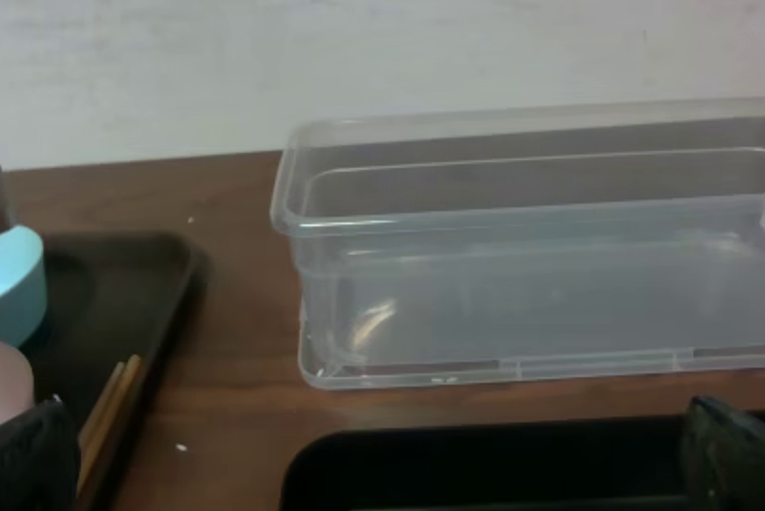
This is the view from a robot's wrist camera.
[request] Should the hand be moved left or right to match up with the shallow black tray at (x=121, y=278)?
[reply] left
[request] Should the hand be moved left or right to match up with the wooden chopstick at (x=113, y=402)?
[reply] left
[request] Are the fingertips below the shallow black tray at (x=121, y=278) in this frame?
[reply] yes
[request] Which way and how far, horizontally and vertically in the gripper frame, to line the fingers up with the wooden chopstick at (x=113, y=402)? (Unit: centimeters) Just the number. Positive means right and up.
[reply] -13.4, -14.5
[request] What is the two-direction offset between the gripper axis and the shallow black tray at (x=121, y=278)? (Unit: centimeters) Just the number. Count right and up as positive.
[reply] -17.6, -13.9
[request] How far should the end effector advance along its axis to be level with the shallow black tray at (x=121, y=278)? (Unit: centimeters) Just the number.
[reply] 30.8
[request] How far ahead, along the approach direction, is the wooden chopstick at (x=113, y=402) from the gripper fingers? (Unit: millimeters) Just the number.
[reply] 182
